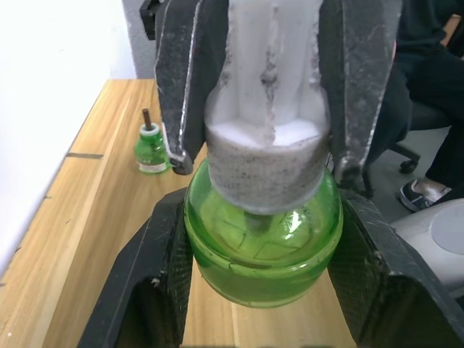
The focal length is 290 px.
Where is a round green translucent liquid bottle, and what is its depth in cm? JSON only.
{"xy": [262, 261], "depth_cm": 6.4}
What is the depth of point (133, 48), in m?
0.67
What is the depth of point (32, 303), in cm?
22.5
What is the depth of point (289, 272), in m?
0.07
